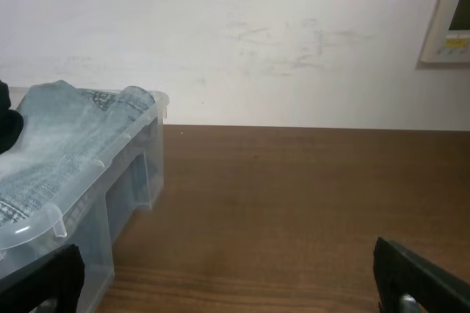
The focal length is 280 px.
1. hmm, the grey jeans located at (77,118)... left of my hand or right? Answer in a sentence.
For the grey jeans, it's left.
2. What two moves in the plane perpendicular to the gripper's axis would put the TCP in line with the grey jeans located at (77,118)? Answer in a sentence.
It's 169 mm to the left and 28 mm down in the gripper's frame.
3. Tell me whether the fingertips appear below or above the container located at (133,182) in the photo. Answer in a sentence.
The fingertips appear below the container located at (133,182) in the photo.
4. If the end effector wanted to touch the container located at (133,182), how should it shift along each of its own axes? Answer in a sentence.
The hand-frame displacement from the fingertips to the container located at (133,182) is 104 mm to the left, 103 mm down and 231 mm forward.
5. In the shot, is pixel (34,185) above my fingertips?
Yes.
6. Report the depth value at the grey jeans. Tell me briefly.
Approximately 336 mm.
